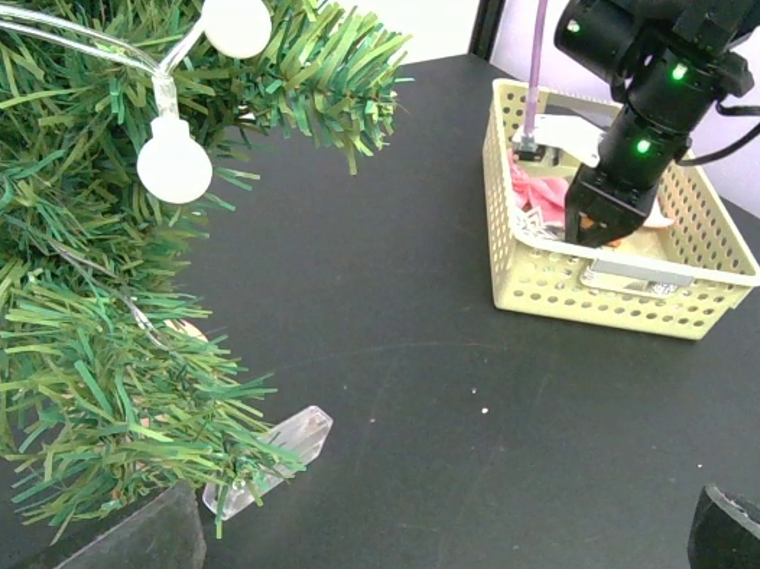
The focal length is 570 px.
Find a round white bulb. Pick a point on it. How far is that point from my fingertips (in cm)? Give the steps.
Where the fingertips would meet: at (447, 521), depth ≈ 9.6 cm
Round white bulb: at (234, 15), depth ≈ 13.0 cm
Forward = object depth - fingertip depth = 13.0 - 9.6 = 3.4 cm
Right of the fingertips ≈ -4.9 cm
Down from the fingertips ≈ -10.5 cm
Total distance = √(forward² + right² + down²) = √(3.4² + (-4.9)² + (-10.5)²) = 12.1 cm
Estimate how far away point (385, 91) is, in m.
0.15
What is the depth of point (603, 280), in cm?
44.5
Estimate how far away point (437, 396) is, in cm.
39.8
